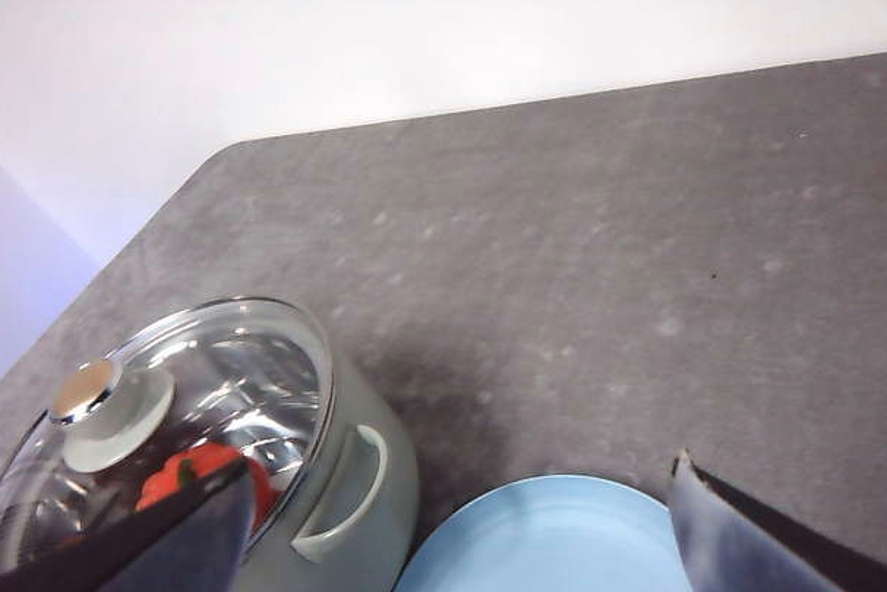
The vertical direction in the picture that takes the lid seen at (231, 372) to the blue plate seen at (556, 573) is down.
Side of the blue plate seen at (556, 573) the gripper is on (as seen in the image): left
Carrying the blue plate seen at (556, 573) to the lid means a horizontal move to the left in the frame.
